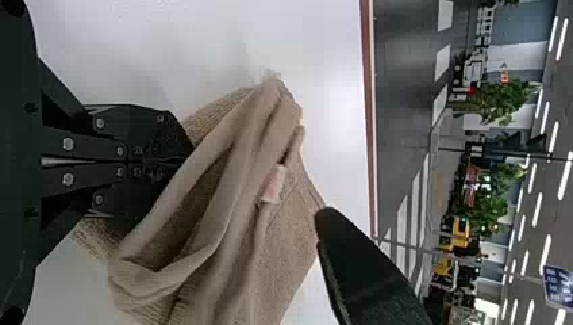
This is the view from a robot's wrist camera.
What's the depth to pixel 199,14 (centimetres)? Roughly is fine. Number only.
21
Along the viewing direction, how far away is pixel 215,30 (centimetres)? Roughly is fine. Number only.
22
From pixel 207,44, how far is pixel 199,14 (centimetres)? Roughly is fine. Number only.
2
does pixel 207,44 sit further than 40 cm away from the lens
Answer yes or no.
no
